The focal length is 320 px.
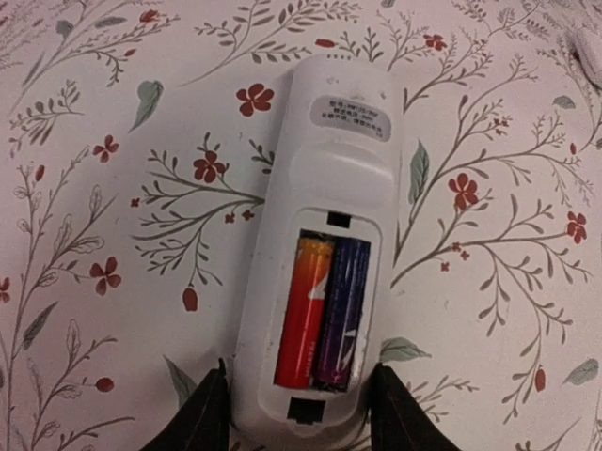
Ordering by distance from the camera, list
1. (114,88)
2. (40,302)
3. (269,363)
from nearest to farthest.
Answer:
1. (269,363)
2. (40,302)
3. (114,88)

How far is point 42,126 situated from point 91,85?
0.033 meters

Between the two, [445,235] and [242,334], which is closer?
[242,334]

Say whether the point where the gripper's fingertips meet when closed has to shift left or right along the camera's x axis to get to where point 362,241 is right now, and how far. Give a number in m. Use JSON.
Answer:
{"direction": "right", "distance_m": 0.018}

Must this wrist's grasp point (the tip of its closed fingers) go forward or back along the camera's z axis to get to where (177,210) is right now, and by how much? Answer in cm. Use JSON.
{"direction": "forward", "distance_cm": 2.0}

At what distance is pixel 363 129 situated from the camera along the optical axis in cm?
9.9

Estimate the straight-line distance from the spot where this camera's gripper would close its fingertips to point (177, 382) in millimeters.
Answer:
43

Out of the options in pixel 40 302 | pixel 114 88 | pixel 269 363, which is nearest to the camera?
pixel 269 363

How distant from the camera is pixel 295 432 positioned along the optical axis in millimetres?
79

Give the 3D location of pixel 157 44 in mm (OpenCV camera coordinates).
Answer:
(-72, -90, 136)

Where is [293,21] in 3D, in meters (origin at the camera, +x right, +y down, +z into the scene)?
(-0.003, -0.102, 0.143)

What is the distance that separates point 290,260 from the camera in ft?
0.277

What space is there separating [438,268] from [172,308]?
0.321 feet

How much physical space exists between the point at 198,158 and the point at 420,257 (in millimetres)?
93

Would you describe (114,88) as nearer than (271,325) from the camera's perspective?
No

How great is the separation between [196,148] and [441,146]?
102mm

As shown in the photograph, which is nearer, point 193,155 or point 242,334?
point 242,334

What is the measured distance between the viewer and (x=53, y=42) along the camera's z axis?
5.45 inches

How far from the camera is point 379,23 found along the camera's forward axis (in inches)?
5.73

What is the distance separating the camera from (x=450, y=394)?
0.324ft

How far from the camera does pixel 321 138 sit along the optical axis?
0.095 metres

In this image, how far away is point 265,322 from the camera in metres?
0.082

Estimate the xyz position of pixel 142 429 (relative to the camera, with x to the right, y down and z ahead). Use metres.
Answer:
(-0.057, 0.076, 0.091)

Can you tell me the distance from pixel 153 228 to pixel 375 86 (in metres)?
0.097

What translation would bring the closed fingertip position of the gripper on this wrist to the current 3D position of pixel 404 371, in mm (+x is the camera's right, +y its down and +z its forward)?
(38, 2, 7)

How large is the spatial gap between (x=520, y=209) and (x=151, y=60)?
0.613 feet

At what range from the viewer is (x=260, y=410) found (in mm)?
78
